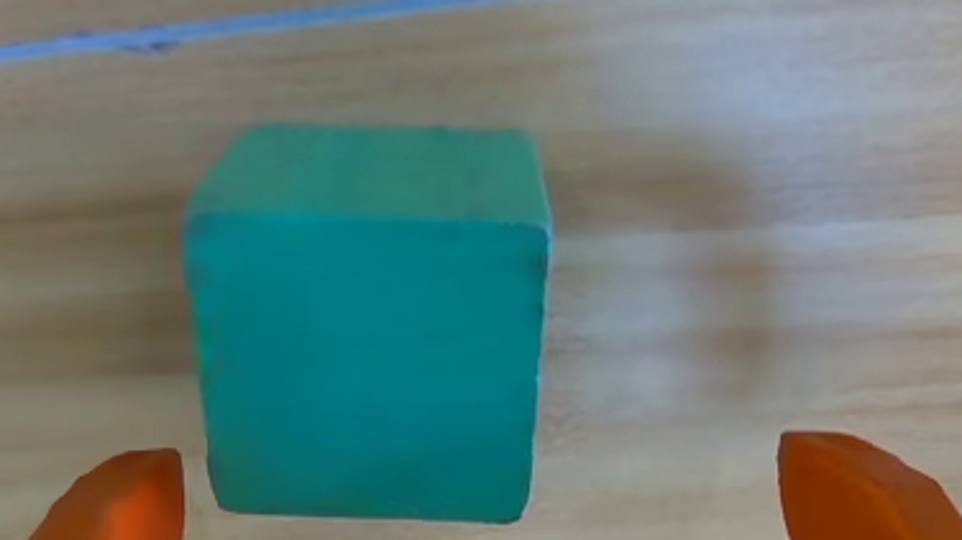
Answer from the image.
### Depth to the green cube seen at x=367, y=321, please.
Options: 8.7 inches | 4.5 inches
4.5 inches

### the green cube seen at x=367, y=321 how wide
Options: 7.0 inches | 3.3 inches | 1.6 inches
1.6 inches

